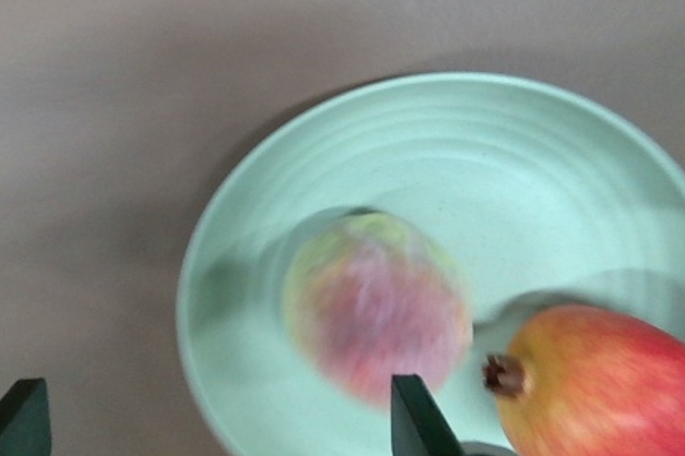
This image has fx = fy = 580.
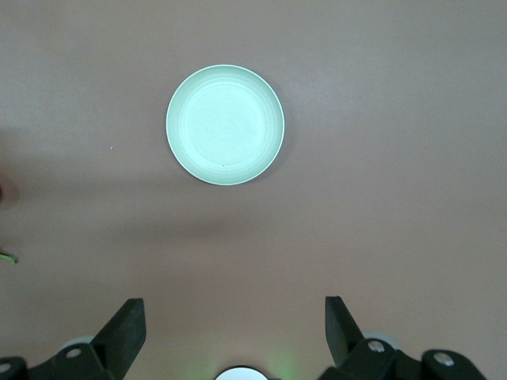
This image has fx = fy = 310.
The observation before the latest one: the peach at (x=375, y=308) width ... 7.5 centimetres
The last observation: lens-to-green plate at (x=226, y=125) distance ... 59.9 centimetres
